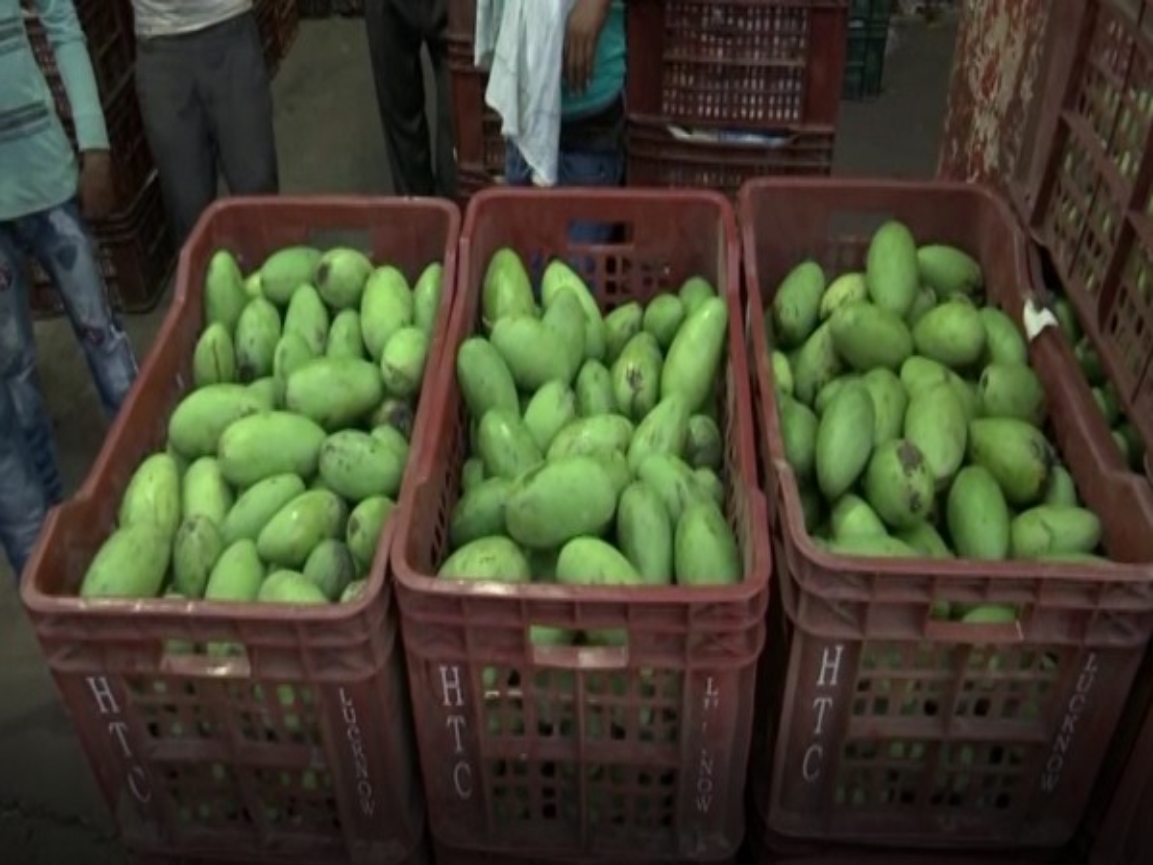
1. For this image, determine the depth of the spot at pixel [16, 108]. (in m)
Around 2.625 m
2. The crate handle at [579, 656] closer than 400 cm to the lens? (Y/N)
Y
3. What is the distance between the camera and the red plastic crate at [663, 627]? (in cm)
Around 182.6 cm
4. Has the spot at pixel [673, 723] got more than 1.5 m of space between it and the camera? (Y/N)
Y
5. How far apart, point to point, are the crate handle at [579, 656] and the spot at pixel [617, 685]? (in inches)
Around 3.3 in
